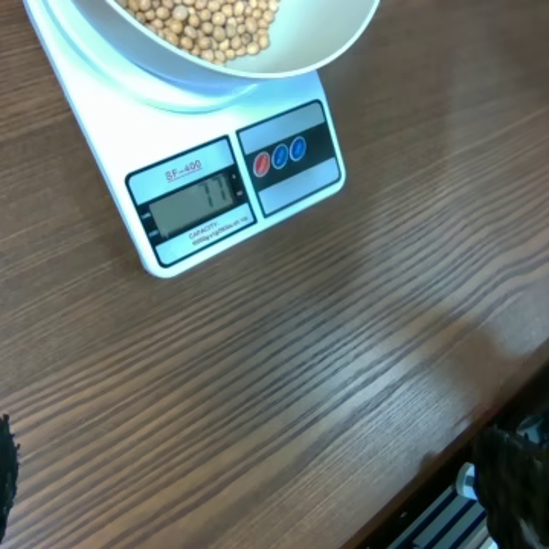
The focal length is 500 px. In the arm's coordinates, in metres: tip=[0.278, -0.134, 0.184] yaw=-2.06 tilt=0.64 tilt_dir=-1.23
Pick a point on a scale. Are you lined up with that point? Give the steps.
Scale: at (220, 159)
Spot straight below the gripper: (93, 336)
Gap right in the image ~ 0.066 m
Gap up in the image ~ 0.102 m
Image right, in the arm's axes = (cos(yaw), sin(yaw)) = (cos(-2.06), sin(-2.06)) = (-0.470, -0.883)
Image up, in the arm's axes = (-sin(yaw), cos(yaw)) = (0.883, -0.470)
Move = gap right * image right + gap up * image up = 0.066 * (-0.470, -0.883) + 0.102 * (0.883, -0.470) = (0.059, -0.106) m
Goal = tip + move = (0.278, -0.134) + (0.059, -0.106) = (0.337, -0.240) m
Distance to move = sqrt(0.059**2 + (-0.106)**2) = 0.121 m
Lined up (within 0.02 m)? 0.121 >= 0.02, so no
